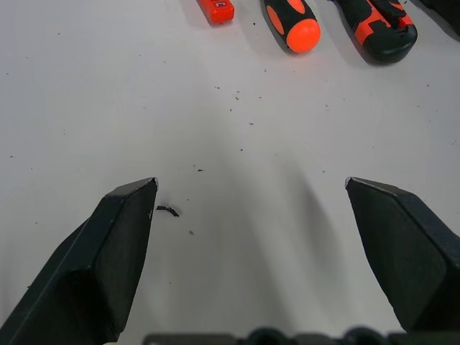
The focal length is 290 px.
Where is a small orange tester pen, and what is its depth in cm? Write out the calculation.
Location: (224, 14)
Edges: (204, 11), (233, 11)
Span in the image = 233 - 204 = 29 px
Actual span ≈ 2.0 cm
Depth = focal length * actual span / span in the image = 290 * 2.0 / 29 = 20.0 cm
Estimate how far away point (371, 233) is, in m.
0.09
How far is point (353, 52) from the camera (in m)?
0.18
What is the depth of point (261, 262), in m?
0.13
